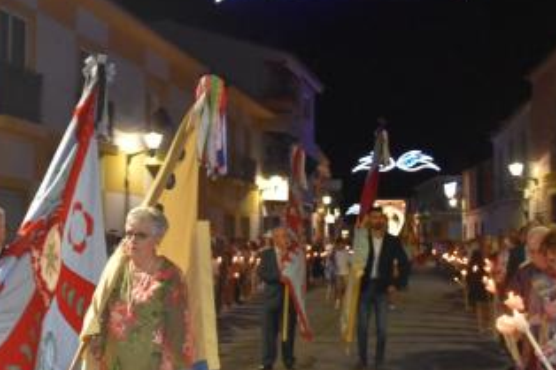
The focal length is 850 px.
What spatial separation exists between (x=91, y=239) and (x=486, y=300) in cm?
1197

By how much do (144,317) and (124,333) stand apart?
0.14 m

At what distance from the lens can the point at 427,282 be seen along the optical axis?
34670 millimetres

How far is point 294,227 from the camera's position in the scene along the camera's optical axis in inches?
467

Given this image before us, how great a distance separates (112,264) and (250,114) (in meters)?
34.3

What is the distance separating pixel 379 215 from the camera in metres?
11.2

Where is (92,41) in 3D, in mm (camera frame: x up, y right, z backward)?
(3428, -4428, -20328)

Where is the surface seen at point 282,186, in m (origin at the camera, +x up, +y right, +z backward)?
(-0.09, 0.19, -40.57)

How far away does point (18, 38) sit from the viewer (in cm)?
1713

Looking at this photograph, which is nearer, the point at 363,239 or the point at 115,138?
the point at 363,239

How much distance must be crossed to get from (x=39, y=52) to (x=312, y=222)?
3425cm

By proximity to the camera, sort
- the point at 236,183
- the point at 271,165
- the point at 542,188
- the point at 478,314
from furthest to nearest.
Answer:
the point at 271,165 > the point at 236,183 > the point at 542,188 > the point at 478,314

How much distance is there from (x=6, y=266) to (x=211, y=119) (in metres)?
1.92

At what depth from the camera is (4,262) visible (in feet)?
15.5

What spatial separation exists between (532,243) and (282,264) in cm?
445

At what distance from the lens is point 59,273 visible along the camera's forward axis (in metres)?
4.92

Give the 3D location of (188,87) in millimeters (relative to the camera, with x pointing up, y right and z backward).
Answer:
(3230, -2978, -28361)

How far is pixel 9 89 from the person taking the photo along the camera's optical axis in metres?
16.1

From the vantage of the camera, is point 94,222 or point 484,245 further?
point 484,245

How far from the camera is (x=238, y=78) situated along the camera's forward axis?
4410cm

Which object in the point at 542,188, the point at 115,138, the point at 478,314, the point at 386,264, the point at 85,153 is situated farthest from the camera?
the point at 542,188

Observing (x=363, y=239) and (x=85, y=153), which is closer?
(x=85, y=153)

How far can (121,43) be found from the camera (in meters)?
22.3
